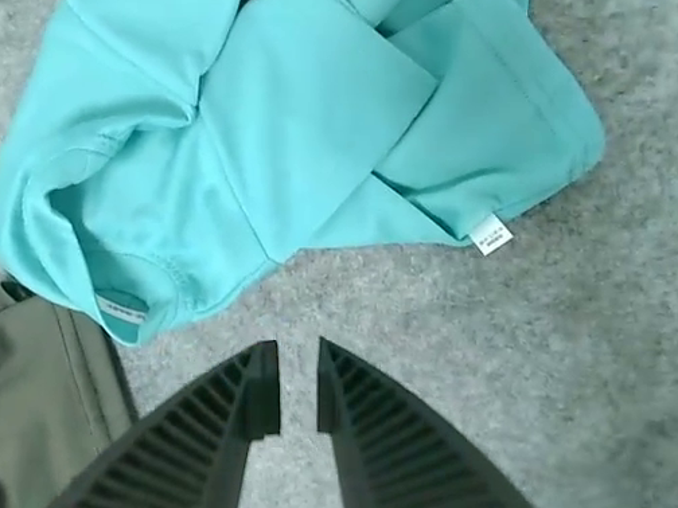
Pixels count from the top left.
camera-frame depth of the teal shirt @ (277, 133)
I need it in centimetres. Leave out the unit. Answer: 25.7
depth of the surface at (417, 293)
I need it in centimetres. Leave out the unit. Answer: 27.1
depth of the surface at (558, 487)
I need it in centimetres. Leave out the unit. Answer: 26.5
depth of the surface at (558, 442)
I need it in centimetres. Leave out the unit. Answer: 26.5
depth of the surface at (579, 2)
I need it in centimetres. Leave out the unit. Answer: 25.8
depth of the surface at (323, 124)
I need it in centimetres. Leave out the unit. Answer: 25.4
